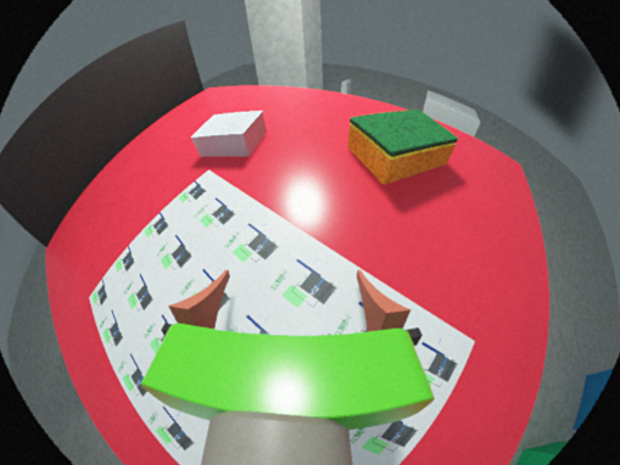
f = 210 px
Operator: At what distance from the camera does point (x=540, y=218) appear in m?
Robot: Around 1.07 m.
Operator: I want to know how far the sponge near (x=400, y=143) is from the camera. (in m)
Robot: Around 0.15 m.
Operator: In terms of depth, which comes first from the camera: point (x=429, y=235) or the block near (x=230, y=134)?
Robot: Point (x=429, y=235).
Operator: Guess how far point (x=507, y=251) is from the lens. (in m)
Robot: Around 0.13 m.
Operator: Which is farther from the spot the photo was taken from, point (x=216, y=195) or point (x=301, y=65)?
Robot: Point (x=301, y=65).
